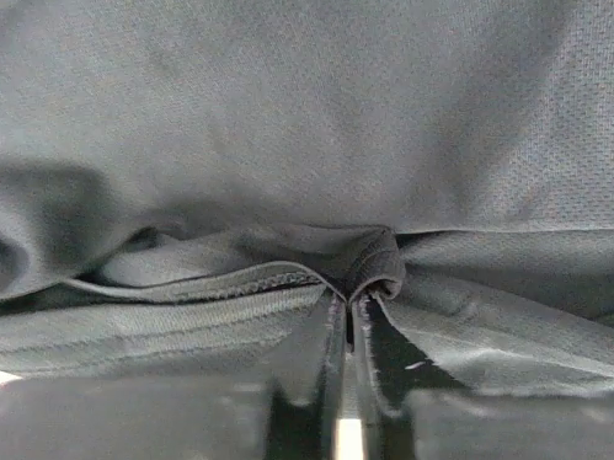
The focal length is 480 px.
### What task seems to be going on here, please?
The gripper seems to be pinching and handling a piece of cloth, perhaps to fold or move it.

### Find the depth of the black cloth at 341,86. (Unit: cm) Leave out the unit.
11.6

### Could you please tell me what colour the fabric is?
The fabric is grey.

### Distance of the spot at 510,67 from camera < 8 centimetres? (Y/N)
N

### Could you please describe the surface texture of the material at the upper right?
It has a fine mesh-like texture with tiny dots.

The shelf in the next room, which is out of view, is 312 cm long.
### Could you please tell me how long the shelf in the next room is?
312 cm

